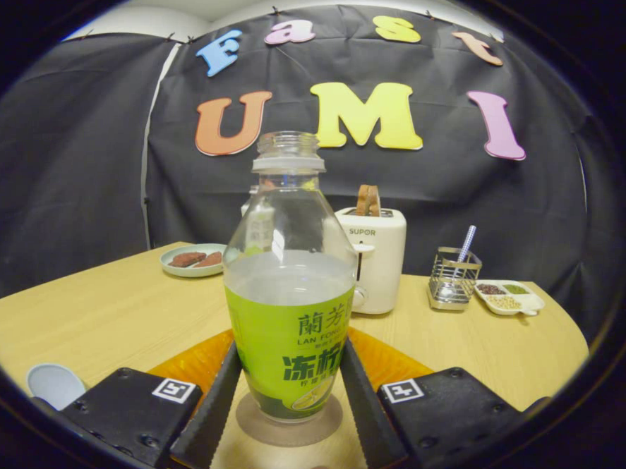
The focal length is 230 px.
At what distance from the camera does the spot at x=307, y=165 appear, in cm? About 9.7cm.
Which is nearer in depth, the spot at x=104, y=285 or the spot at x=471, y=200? The spot at x=104, y=285.
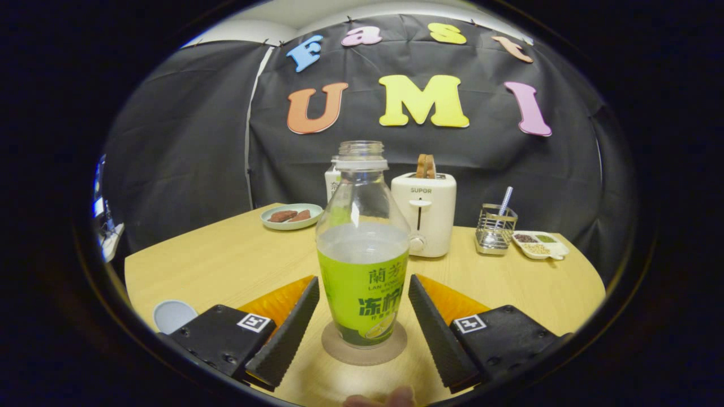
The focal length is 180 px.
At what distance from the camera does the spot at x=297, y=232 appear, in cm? About 46.5cm.
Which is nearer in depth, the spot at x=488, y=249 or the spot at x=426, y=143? The spot at x=488, y=249.
